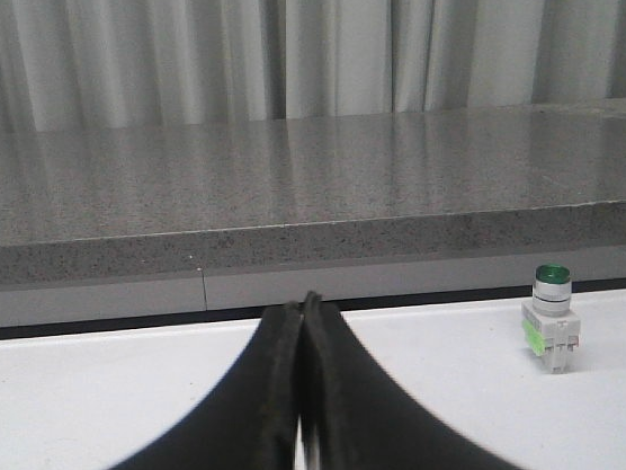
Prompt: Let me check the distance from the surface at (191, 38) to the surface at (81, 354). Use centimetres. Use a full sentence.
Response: From the surface at (191, 38) to the surface at (81, 354) it is 70.1 centimeters.

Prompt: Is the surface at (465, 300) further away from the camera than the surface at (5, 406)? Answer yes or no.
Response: yes

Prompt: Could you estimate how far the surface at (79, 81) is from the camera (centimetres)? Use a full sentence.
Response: The surface at (79, 81) has a depth from the camera of 106.7 centimeters.

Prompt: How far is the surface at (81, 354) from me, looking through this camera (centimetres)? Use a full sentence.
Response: Along the camera's viewing axis, the surface at (81, 354) is 50.5 centimeters out.

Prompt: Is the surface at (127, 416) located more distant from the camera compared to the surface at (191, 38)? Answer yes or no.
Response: no

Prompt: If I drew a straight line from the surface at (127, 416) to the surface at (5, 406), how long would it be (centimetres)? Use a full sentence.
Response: The actual distance between the surface at (127, 416) and the surface at (5, 406) is close to 10.5 centimeters.

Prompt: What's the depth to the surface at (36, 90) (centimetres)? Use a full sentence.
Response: Seen from the camera, the surface at (36, 90) lies at a depth of 103.0 centimeters.

